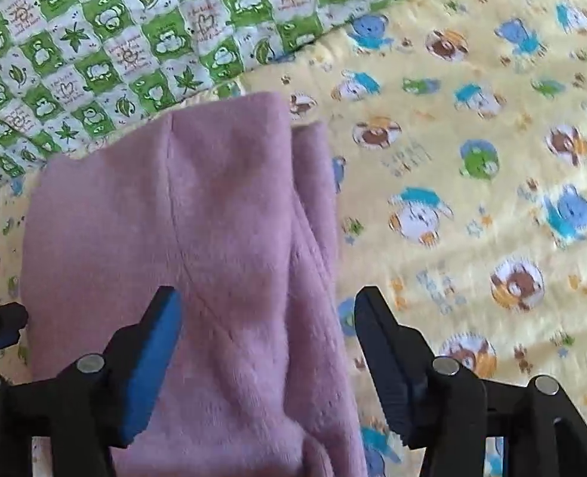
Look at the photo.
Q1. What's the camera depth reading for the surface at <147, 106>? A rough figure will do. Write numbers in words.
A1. Thirty-two centimetres

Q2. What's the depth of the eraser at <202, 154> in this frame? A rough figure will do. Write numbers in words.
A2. Not found

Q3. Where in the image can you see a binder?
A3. Binder not visible

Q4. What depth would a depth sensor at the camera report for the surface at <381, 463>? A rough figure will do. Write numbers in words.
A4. Fifteen centimetres

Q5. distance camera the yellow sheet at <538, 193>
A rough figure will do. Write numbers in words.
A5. Seventeen centimetres

